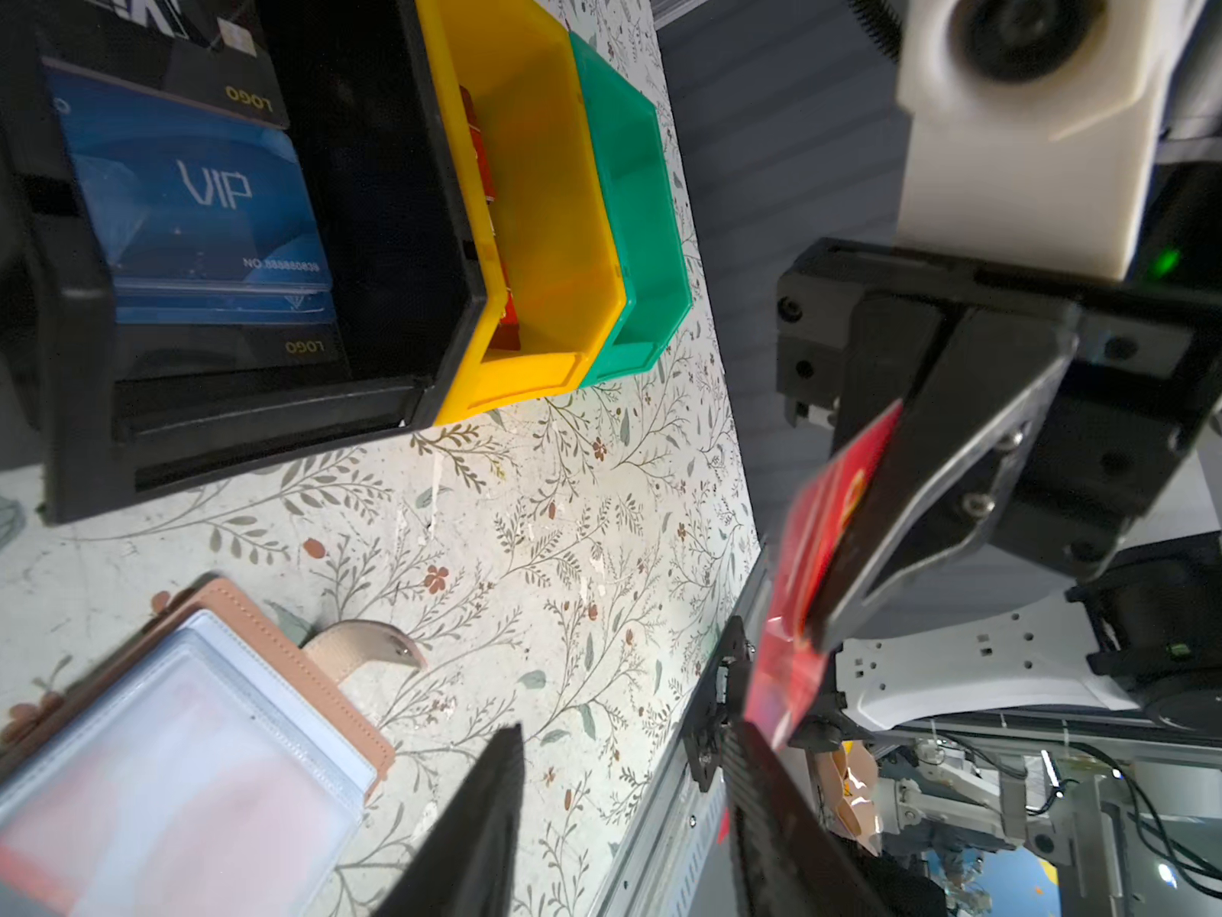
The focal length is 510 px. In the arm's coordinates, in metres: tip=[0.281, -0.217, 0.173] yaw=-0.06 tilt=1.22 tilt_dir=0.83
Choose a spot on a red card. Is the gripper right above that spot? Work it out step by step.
Red card: at (802, 571)
Going straight down, the gripper lands at: (226, 711)
Offset right in the picture ≈ 0.004 m
Offset up in the picture ≈ 0.028 m
Picture right, in the arm's axes = (cos(yaw), sin(yaw)) = (cos(-0.06), sin(-0.06)) = (0.998, -0.060)
Picture up, in the arm's axes = (-sin(yaw), cos(yaw)) = (0.060, 0.998)
Move = offset right × picture right + offset up × picture up = 0.004 × (0.998, -0.060) + 0.028 × (0.060, 0.998) = (0.006, 0.028) m
Target = tip + move = (0.281, -0.217) + (0.006, 0.028) = (0.287, -0.189) m
Distance to move = √(0.006² + 0.028²) = 0.029 m
Lined up (within 0.02 m)? 0.029 ≥ 0.02, so no
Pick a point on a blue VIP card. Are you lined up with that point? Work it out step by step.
Blue VIP card: at (206, 207)
Going straight down, the gripper lands at: (226, 711)
Offset right in the picture ≈ -0.046 m
Offset up in the picture ≈ 0.146 m
Picture right, in the arm's axes = (cos(yaw), sin(yaw)) = (cos(-0.06), sin(-0.06)) = (0.998, -0.060)
Picture up, in the arm's axes = (-sin(yaw), cos(yaw)) = (0.060, 0.998)
Move = offset right × picture right + offset up × picture up = -0.046 × (0.998, -0.060) + 0.146 × (0.060, 0.998) = (-0.037, 0.148) m
Target = tip + move = (0.281, -0.217) + (-0.037, 0.148) = (0.244, -0.069) m
Distance to move = √((-0.037)² + 0.148²) = 0.153 m
Lined up (within 0.02 m)? 0.153 ≥ 0.02, so no
